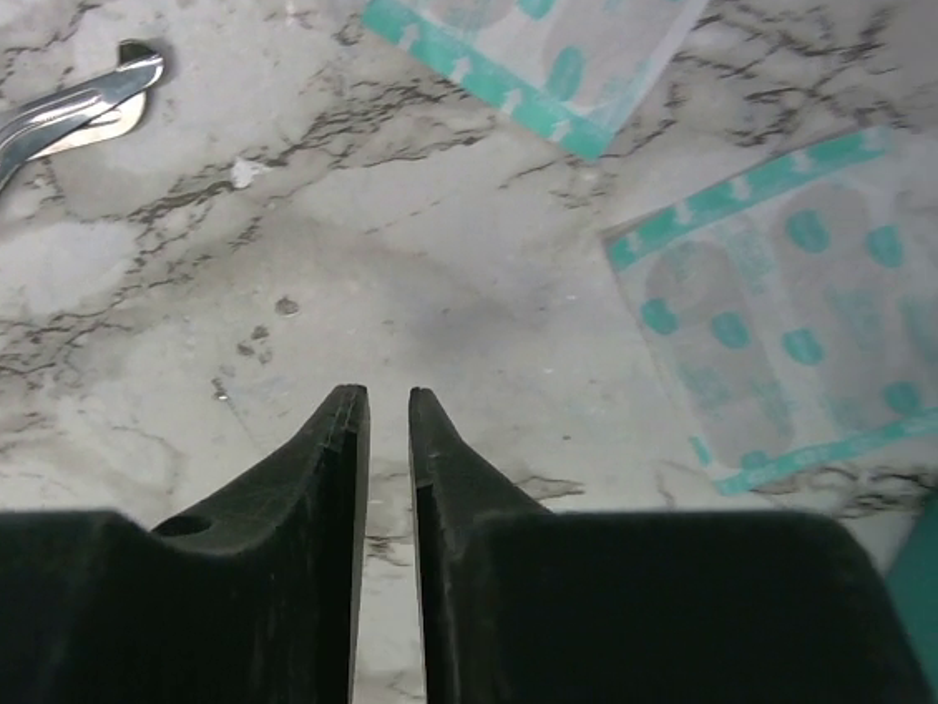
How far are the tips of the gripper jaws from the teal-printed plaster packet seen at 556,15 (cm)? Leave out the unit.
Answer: 9.5
